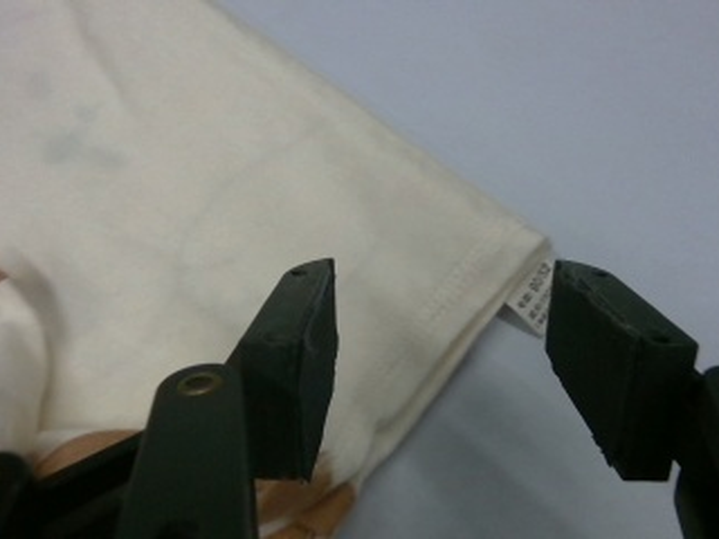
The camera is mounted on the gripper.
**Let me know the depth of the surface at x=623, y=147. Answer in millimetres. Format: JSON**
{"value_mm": 151}

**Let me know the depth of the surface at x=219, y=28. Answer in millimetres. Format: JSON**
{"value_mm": 179}

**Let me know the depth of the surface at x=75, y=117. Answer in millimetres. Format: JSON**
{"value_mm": 165}

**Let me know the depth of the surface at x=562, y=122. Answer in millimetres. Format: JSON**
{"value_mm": 155}

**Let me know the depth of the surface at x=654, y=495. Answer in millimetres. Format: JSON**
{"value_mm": 109}

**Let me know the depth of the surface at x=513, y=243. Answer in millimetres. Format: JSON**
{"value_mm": 137}

